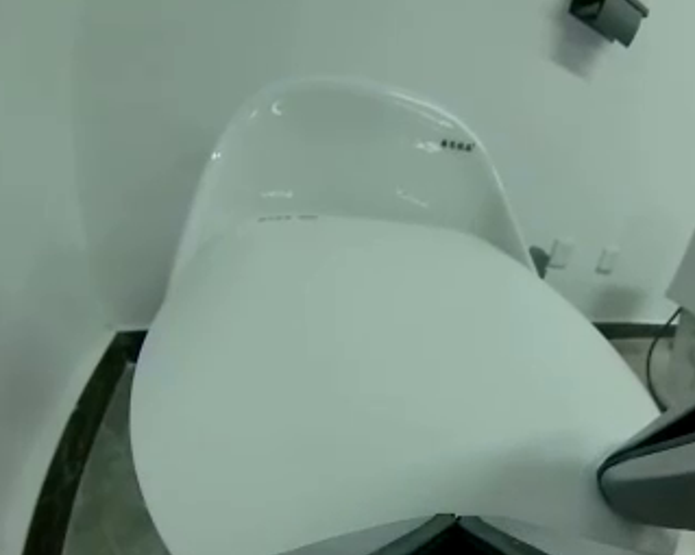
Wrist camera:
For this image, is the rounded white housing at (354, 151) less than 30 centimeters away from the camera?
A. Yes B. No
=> B
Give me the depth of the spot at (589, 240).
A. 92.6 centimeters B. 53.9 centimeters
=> A
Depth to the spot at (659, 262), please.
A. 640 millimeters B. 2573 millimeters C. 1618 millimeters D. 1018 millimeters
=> D
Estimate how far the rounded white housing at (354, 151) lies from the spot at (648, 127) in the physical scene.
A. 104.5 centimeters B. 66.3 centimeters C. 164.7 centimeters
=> A
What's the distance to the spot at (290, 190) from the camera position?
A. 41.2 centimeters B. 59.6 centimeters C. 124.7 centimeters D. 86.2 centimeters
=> A
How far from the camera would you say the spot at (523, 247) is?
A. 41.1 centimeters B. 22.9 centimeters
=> A
